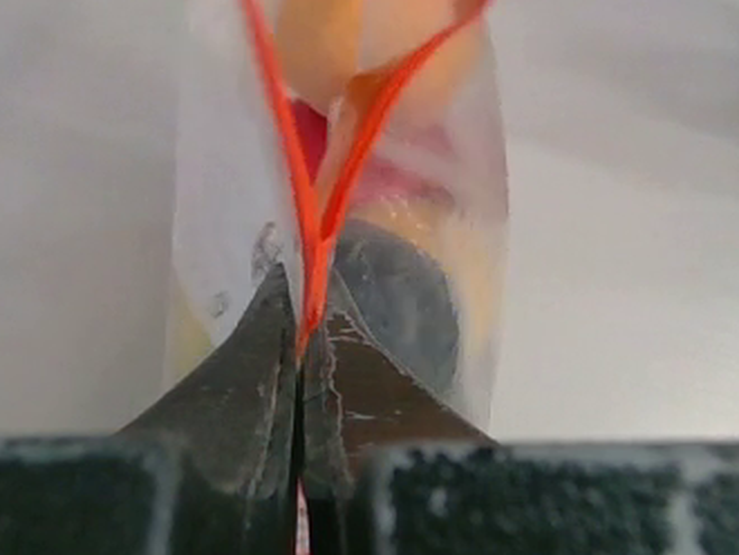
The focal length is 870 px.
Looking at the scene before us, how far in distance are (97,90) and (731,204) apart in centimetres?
32.6

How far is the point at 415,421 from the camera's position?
0.085 meters

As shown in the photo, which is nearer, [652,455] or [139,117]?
[652,455]

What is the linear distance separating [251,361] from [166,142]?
347mm

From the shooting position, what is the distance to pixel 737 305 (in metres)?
0.419

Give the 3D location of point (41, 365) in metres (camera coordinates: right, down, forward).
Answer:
(-0.142, 0.038, 0.375)

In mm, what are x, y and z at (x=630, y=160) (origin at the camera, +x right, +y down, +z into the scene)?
(132, -61, 448)

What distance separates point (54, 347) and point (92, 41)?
0.173 meters

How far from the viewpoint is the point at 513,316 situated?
40.6 centimetres

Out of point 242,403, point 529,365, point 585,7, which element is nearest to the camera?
point 242,403

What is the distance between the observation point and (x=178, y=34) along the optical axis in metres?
0.457

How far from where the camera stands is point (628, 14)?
0.490 m

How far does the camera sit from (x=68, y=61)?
44.3 centimetres

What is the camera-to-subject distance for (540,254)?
421 mm

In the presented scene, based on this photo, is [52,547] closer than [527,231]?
Yes

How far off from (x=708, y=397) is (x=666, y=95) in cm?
16.5

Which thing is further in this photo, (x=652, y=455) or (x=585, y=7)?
(x=585, y=7)

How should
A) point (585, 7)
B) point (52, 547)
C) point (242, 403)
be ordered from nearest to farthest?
point (52, 547) → point (242, 403) → point (585, 7)

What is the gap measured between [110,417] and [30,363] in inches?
1.73

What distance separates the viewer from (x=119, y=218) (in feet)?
1.339

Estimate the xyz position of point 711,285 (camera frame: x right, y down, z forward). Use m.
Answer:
(0.160, 0.003, 0.422)

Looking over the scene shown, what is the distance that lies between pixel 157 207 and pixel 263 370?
0.329 metres

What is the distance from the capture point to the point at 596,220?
431 mm
